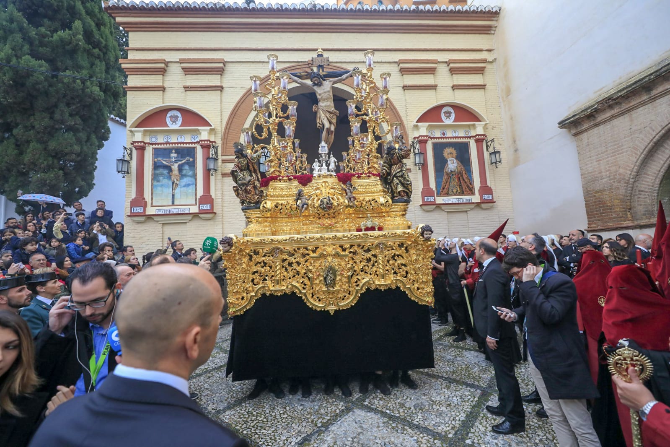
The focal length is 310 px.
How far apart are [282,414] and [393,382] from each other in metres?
1.37

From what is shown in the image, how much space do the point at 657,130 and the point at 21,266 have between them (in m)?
11.5

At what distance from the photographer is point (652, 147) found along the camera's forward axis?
6777 millimetres

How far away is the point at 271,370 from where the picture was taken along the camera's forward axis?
357cm

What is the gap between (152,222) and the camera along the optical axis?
382 inches

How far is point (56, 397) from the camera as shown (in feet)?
5.53

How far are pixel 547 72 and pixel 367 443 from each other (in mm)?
11161

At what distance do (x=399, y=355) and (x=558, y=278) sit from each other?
1.92 meters

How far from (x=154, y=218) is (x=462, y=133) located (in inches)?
420

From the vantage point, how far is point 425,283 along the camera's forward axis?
3.74 metres

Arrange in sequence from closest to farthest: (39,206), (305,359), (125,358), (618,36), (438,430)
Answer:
(125,358), (438,430), (305,359), (618,36), (39,206)

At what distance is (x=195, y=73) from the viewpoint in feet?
34.1

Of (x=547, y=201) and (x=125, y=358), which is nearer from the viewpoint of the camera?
(x=125, y=358)

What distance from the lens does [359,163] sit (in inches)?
202

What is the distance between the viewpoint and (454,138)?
10.9m

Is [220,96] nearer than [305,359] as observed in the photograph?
No

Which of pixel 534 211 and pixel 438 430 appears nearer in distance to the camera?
pixel 438 430

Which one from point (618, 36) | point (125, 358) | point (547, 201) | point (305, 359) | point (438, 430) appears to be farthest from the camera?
point (547, 201)

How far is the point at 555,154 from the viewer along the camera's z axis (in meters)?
9.29

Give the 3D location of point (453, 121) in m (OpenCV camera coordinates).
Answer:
(4.21, -3.64, 11.09)

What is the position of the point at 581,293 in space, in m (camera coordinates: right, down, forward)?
(2.56, 0.72, 3.22)

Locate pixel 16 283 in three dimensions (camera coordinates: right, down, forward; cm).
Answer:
(-243, 46, 238)

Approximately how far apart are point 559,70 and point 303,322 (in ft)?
33.8
